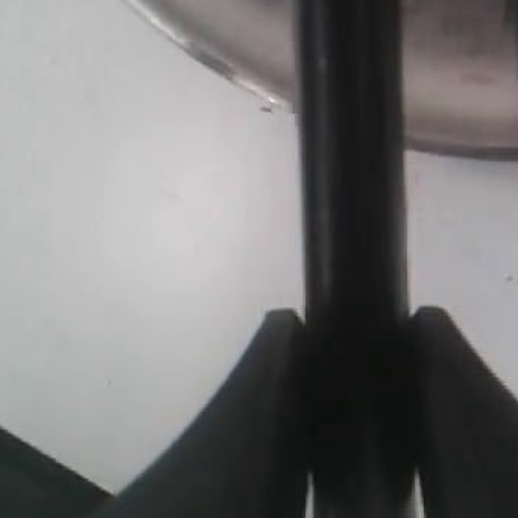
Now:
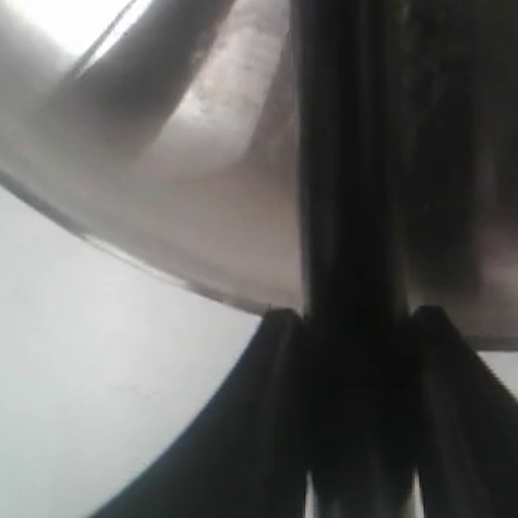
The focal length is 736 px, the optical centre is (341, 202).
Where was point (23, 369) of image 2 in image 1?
[96, 174]
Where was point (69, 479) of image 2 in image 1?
[121, 282]
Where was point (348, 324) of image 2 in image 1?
moved
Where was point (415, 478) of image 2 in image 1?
on the gripper
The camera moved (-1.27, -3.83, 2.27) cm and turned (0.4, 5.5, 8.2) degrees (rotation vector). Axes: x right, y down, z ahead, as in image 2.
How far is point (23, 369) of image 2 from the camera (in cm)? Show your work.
In image 1: (96, 174)
Lens distortion: small
Without the rotation = (96, 174) rotated by (-0.4, -5.5, -8.2) degrees = (14, 220)
Shift in y = 220 - 369 = -149 px
Pixels from centre = 220 - 202 = 18 px
Depth = (focal length · move down - pixels from centre · move ahead) / shift = (736 · (-3.83) - 18 · 2.27) / (-149) = (-2818.88 - 40.86) / (-149) = -2859.74 / (-149) = 19.2 cm
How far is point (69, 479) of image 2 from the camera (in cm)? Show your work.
In image 1: (121, 282)
Lens distortion: small
Without the rotation = (121, 282) rotated by (-0.4, -5.5, -8.2) degrees = (56, 327)
Shift in y = 327 - 479 = -152 px
Pixels from centre = 327 - 202 = 125 px
Depth = (focal length · move down - pixels from centre · move ahead) / shift = (736 · (-3.83) - 125 · 2.27) / (-152) = (-2818.88 - 283.75) / (-152) = -3102.63 / (-152) = 20.4 cm
